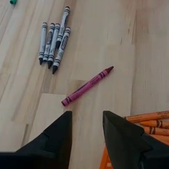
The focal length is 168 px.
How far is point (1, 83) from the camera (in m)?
0.291
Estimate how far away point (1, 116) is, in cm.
26.5
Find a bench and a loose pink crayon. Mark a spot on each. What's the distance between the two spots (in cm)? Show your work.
Bench: at (126, 38), depth ~ 26.1 cm
Loose pink crayon: at (86, 86), depth ~ 24.1 cm
Gap in the image plane ~ 9.9 cm
Depth gap = 26.1 - 24.1 = 2.0 cm
Straight-line distance = sqrt(gap in the image plane**2 + depth gap**2) = sqrt(9.9**2 + 2.0**2) = 10.1 cm
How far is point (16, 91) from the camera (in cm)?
27.6
